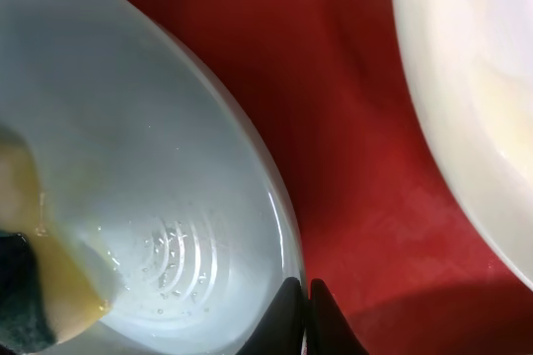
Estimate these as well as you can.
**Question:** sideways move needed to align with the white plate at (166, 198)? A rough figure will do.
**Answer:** Just about 5 centimetres to the left.

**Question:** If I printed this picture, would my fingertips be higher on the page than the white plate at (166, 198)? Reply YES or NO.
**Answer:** NO.

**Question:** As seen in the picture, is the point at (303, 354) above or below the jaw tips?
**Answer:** In the picture, the point at (303, 354) is below the jaw tips.

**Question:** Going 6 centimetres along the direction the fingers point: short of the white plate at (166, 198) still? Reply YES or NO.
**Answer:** NO

